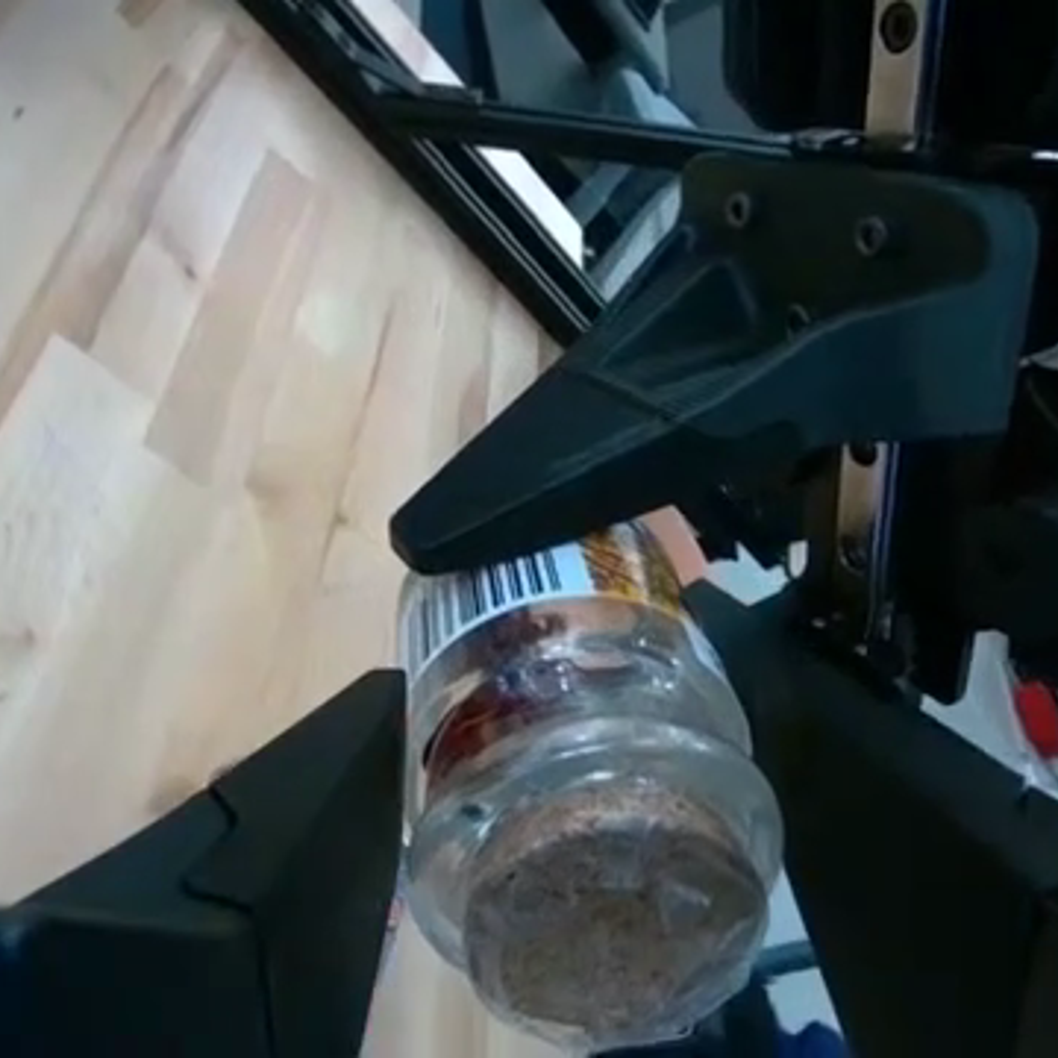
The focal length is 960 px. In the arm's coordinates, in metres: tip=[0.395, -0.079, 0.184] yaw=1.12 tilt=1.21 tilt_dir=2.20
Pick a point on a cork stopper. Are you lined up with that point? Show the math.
Cork stopper: at (618, 880)
Spot straight below the gripper: (586, 704)
Gap right in the picture ~ -0.014 m (as if seen from straight overhead; perspective puts the point's pixel right of the landing spot)
Gap up in the picture ~ -0.026 m
Picture right, in the arm's axes = (cos(yaw), sin(yaw)) = (cos(1.12), sin(1.12)) = (0.436, 0.900)
Picture up, in the arm's axes = (-sin(yaw), cos(yaw)) = (-0.900, 0.436)
Move = gap right * picture right + gap up * picture up = -0.014 * (0.436, 0.900) + (-0.026) * (-0.900, 0.436) = (0.017, -0.024) m
Target = tip + move = (0.395, -0.079) + (0.017, -0.024) = (0.412, -0.103) m
Length of the move = sqrt(0.017**2 + (-0.024)**2) = 0.029 m
Lined up (within 0.02 m)? 0.029 >= 0.02, so no
